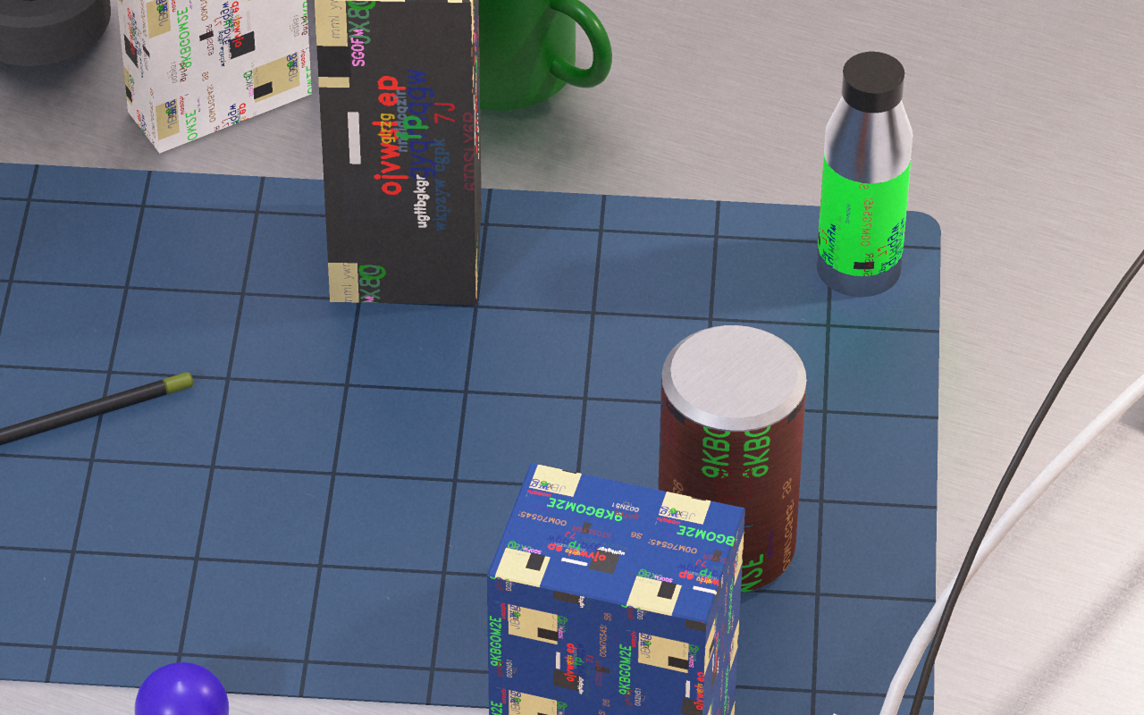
quick q: the bottle near (865, 179) under 1 m from the cam? Write 1 for yes and 0 for no. Answer: 0
Next: the mug near (535, 51) or the can near (737, 436), which is closer to the camera? Answer: can
Which lies at a shorter distance from the camera: the point at (720, 598) or the point at (606, 50)? Answer: point at (720, 598)
Tell me how far into the scene the point at (654, 478) sits, measured from the camera. Give it in m. Answer: 2.04
Please tell me the depth of the point at (103, 393) as seen from the camera. Give it in m. Answer: 2.08
Is the point at (1016, 321) less than 5 m from the camera? Write 1 for yes and 0 for no. Answer: 1
How far is it from the bottle near (865, 179) over to the point at (713, 316) in m? Answer: 0.11
